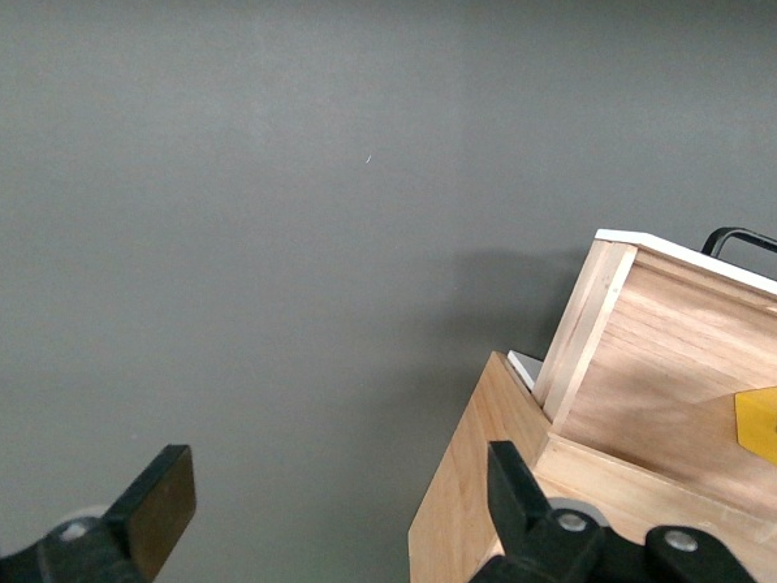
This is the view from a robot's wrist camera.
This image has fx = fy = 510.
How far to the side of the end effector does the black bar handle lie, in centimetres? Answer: right by 28.5 cm
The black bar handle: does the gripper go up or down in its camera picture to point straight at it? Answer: up
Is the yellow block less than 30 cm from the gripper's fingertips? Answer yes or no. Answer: no
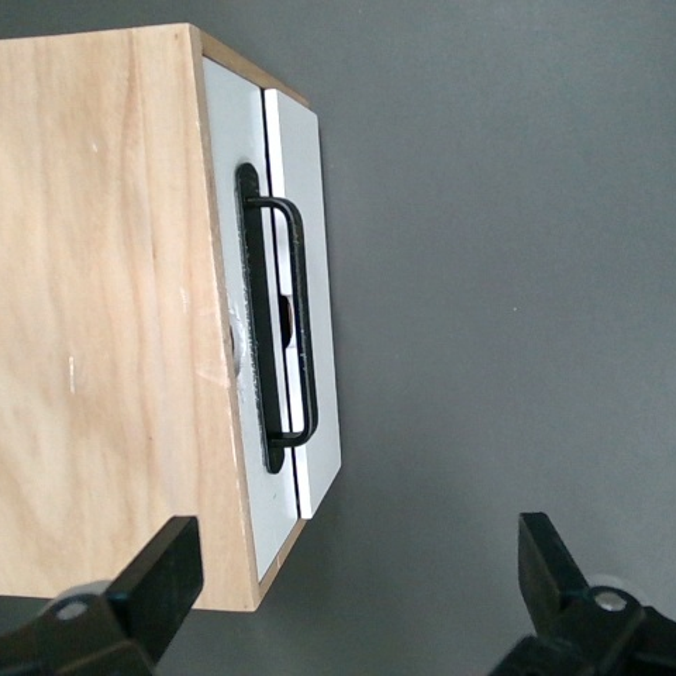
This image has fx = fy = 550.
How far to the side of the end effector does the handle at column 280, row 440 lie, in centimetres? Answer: left by 6.8 cm
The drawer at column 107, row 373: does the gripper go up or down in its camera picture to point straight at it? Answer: up
